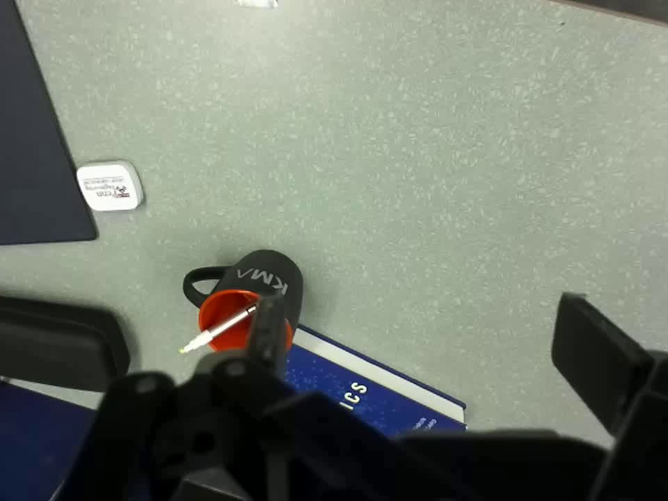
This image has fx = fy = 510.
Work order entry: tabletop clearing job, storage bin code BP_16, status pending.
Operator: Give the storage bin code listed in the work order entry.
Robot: BP_16
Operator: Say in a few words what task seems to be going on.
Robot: Putting a pen in a mug, or taking it out
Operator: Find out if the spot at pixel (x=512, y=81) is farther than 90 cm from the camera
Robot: No.
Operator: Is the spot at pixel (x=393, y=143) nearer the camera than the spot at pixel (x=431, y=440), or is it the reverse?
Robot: The spot at pixel (x=431, y=440).
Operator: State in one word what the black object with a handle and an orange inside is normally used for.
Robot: Drinking
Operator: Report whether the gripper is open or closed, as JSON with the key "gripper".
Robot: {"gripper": "open"}
